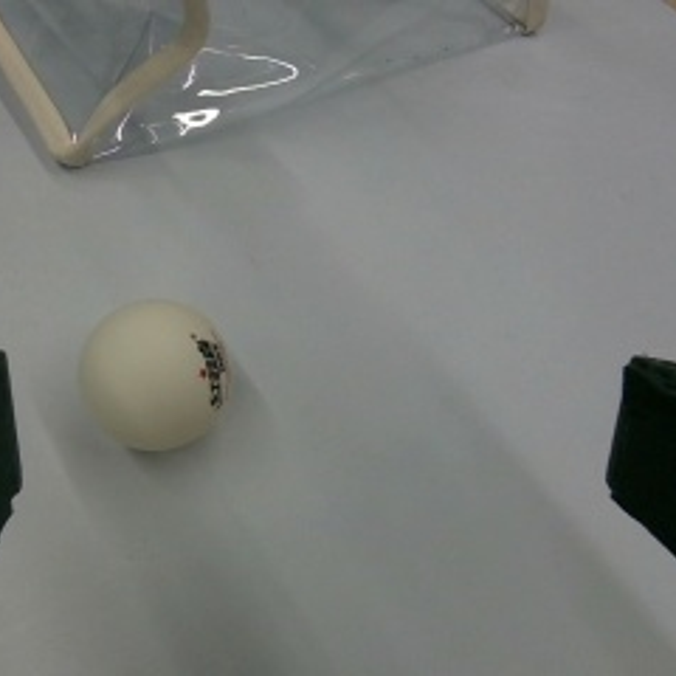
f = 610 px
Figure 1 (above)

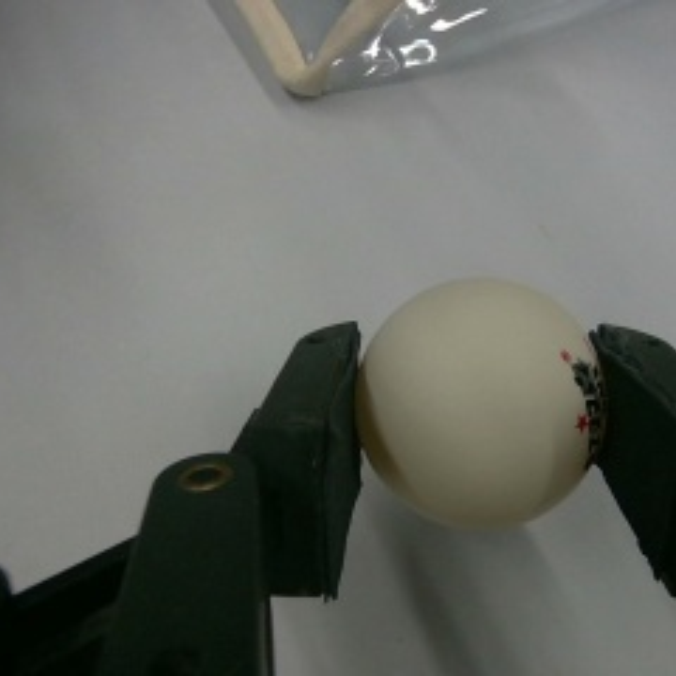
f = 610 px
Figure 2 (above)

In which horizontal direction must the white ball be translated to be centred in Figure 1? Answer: right
